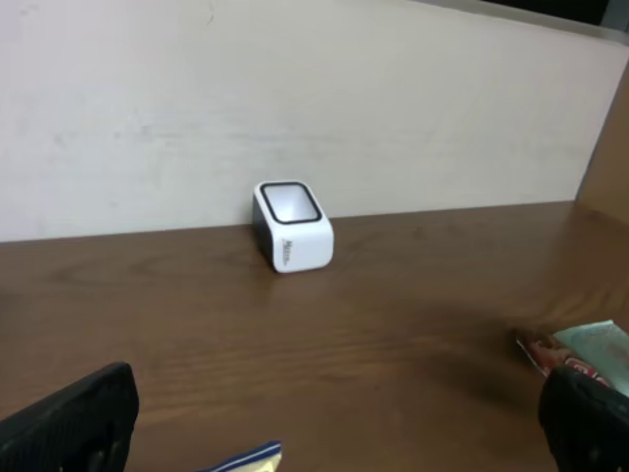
(1) I'm trying to figure out if the point at (x=91, y=338) or the point at (x=189, y=278) is closer to the camera. Which?
Solution: The point at (x=91, y=338)
(2) I'm trying to figure out if the point at (x=515, y=147) or the point at (x=381, y=303) is closer to the camera. Which?
Solution: The point at (x=381, y=303)
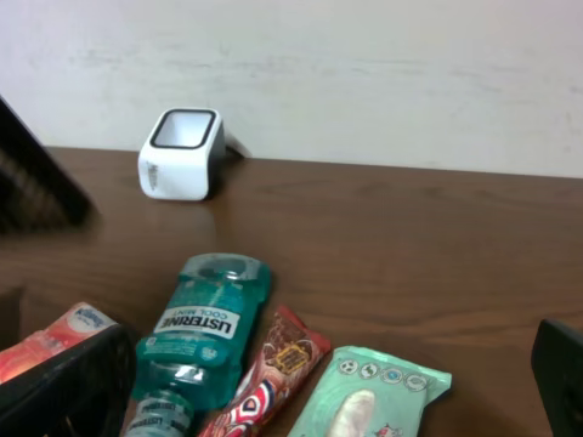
(3) I'm trying to figure out if the point at (x=275, y=39) or the point at (x=391, y=419) is closer to the camera. Which?
Solution: The point at (x=391, y=419)
(4) I'm trying to figure out if the point at (x=418, y=228) or the point at (x=581, y=128) is closer to the camera. Which?
Solution: The point at (x=418, y=228)
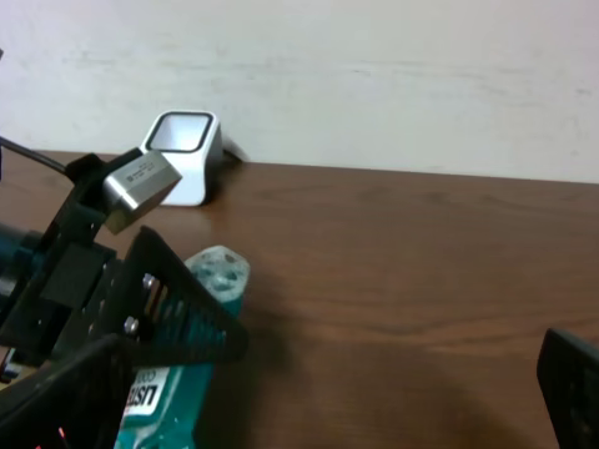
(5) I'm trying to figure out if the point at (x=355, y=54) or the point at (x=412, y=423) is closer to the camera. Which?
Solution: The point at (x=412, y=423)
(6) I'm trying to figure out if the point at (x=532, y=280) or the point at (x=122, y=151) is closer to the camera. Which?
Solution: The point at (x=532, y=280)
